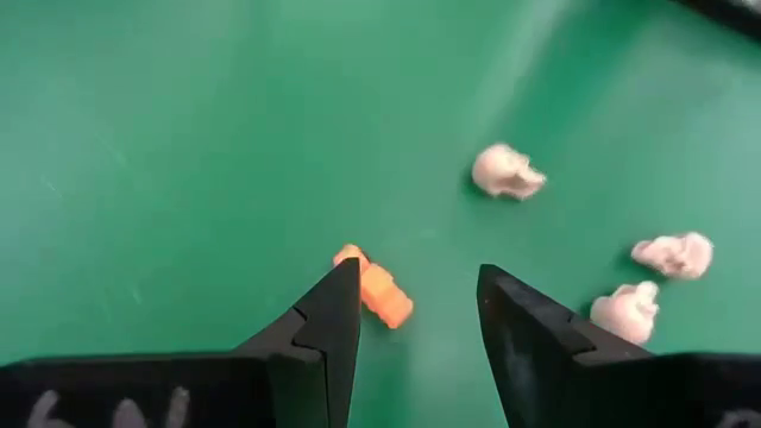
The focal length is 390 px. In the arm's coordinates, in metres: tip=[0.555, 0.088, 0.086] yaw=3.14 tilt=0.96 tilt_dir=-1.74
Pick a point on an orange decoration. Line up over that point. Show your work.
Orange decoration: pixel (379, 291)
Spot straight below the gripper: (384, 325)
Offset right in the picture: about -0.003 m
Offset up in the picture: about 0.012 m
Picture right, in the arm's axes = (cos(yaw), sin(yaw)) = (cos(3.14), sin(3.14)) = (-1.000, 0.002)
Picture up, in the arm's axes = (-sin(yaw), cos(yaw)) = (-0.002, -1.000)
Move = offset right * picture right + offset up * picture up = -0.003 * (-1.000, 0.002) + 0.012 * (-0.002, -1.000) = (0.003, -0.012) m
Target = tip + move = (0.555, 0.088) + (0.003, -0.012) = (0.558, 0.076) m
Distance to move = sqrt(0.003^2 + (-0.012)^2) = 0.012 m
Lined up to begin with (within 0.02 m)? 0.012 < 0.02, so yes
